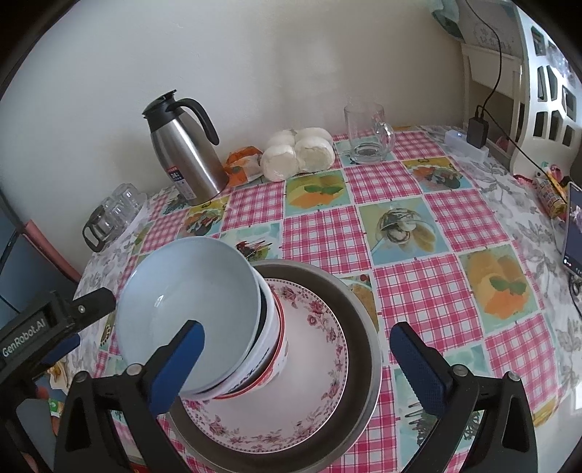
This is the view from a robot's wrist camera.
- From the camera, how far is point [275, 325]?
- 14.2 centimetres
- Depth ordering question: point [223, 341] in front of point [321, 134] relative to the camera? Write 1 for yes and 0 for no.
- 1
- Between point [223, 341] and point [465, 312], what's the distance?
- 26.0 centimetres
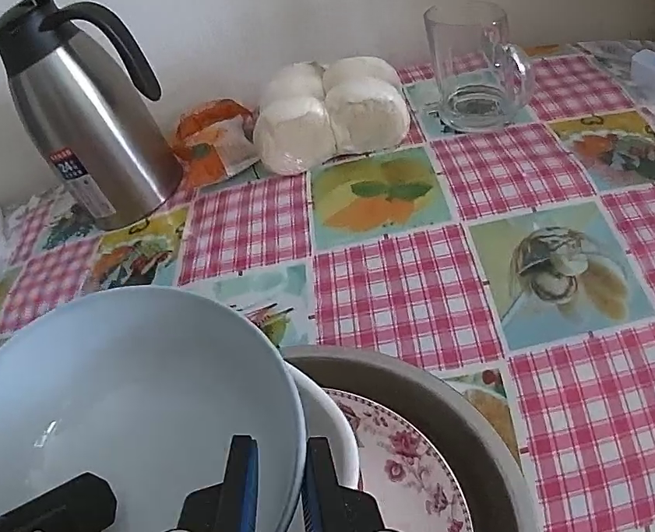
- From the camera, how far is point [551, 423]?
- 24.8 centimetres
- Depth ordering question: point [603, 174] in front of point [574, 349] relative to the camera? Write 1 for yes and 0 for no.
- 0
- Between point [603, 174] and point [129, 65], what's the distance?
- 43.5 centimetres
